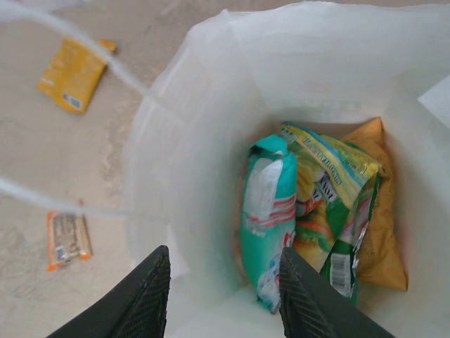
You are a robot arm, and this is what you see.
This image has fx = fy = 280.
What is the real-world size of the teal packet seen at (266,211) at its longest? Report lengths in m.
0.150
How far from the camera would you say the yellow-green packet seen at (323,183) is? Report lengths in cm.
25.3
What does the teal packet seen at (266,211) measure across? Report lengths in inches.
2.0
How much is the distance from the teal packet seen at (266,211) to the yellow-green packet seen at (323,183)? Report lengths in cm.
6.2
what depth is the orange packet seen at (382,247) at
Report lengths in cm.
23.9
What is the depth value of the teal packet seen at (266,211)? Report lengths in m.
0.235
